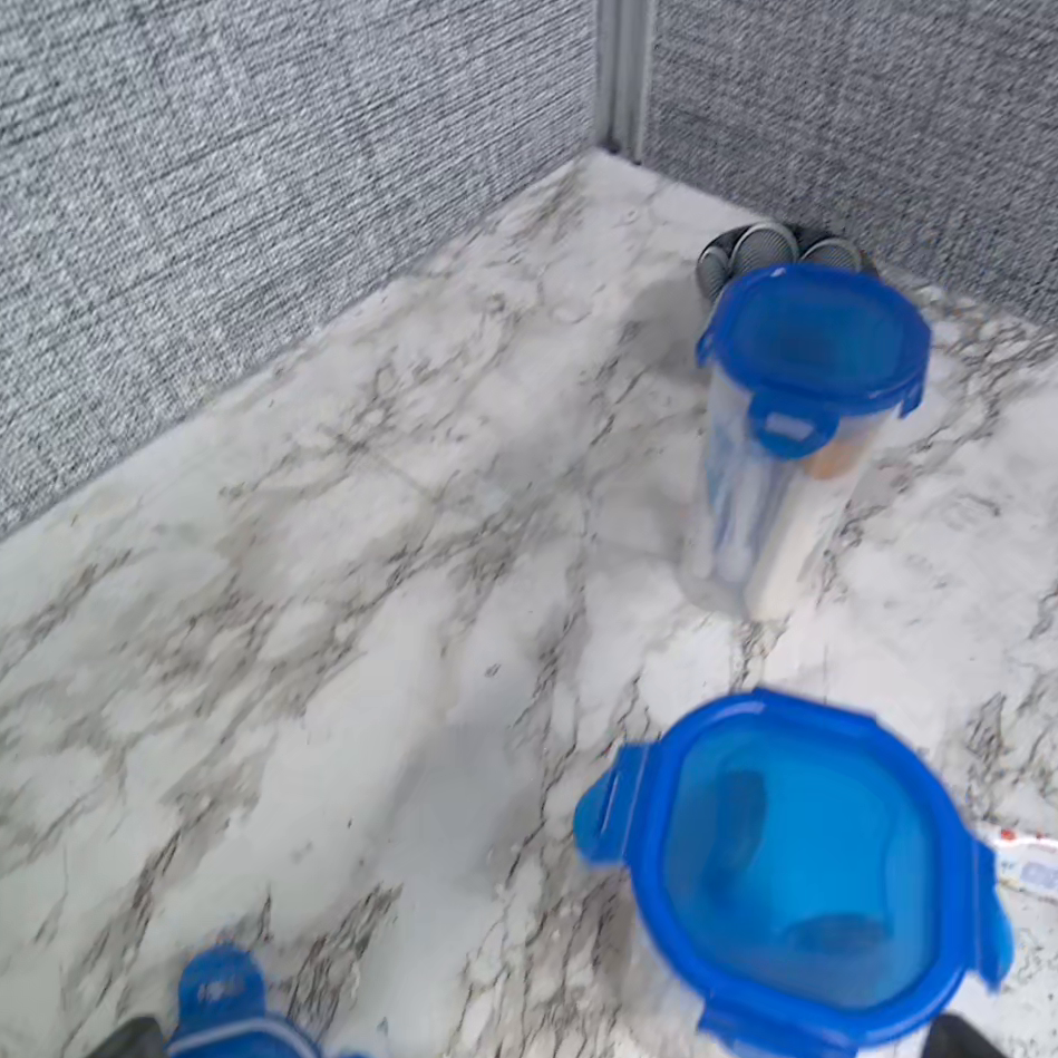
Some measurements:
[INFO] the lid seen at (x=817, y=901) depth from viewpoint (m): 0.180
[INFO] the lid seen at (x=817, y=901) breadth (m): 0.082
